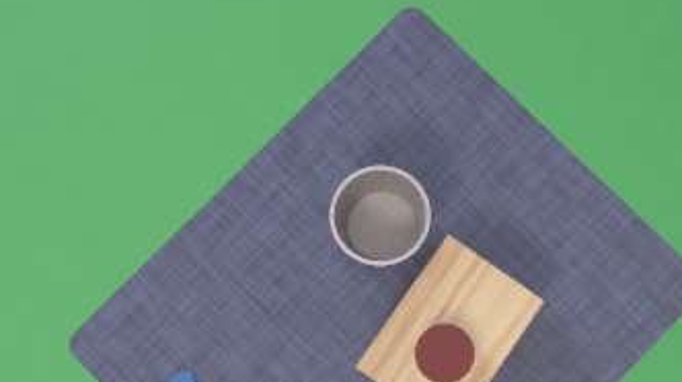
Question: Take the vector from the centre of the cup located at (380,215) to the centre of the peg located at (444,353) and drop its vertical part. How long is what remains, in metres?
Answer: ~0.08 metres.

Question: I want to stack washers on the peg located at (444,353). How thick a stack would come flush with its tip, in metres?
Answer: ~0.01 metres.

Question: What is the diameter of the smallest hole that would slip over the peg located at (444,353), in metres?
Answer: ~0.03 metres.

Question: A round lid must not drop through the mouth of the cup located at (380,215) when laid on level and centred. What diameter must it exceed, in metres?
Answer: ~0.05 metres.

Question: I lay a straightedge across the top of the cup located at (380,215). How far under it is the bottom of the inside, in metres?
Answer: ~0.04 metres.

